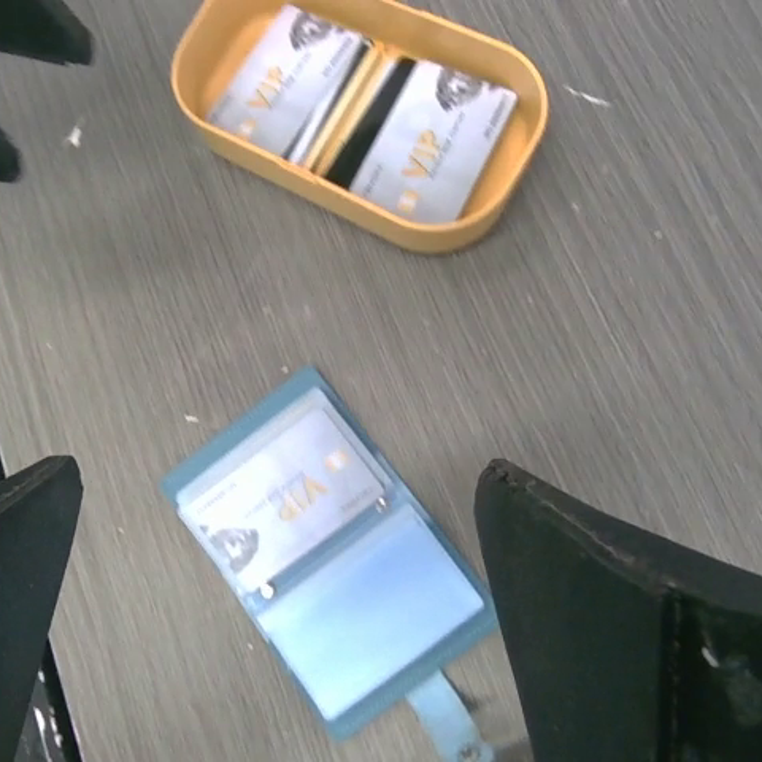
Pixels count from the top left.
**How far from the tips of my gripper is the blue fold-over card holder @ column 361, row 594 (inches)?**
8.1 inches

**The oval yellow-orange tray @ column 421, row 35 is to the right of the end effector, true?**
Yes

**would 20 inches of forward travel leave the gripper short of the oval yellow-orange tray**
No

